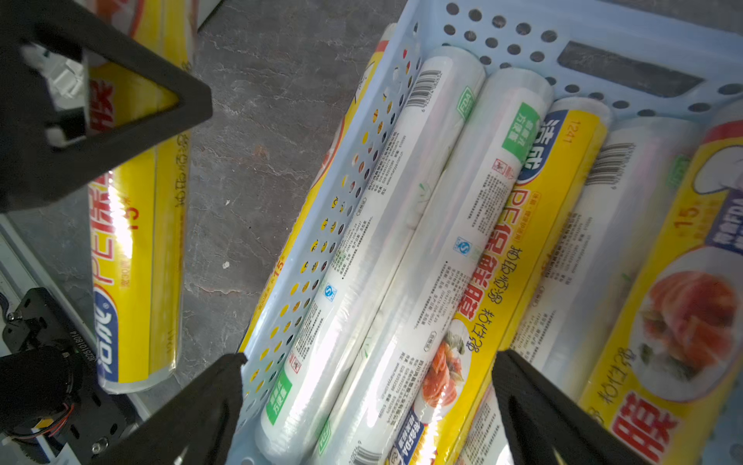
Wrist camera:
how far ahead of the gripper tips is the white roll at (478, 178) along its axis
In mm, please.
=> About 105 millimeters.
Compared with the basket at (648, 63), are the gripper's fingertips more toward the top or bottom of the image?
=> Bottom.
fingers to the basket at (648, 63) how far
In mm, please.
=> About 209 millimeters.
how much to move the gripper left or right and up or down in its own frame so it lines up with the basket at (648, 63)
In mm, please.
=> Right by 153 millimeters; up by 98 millimeters.
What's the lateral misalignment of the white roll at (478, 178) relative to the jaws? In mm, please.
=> Right by 73 millimeters.
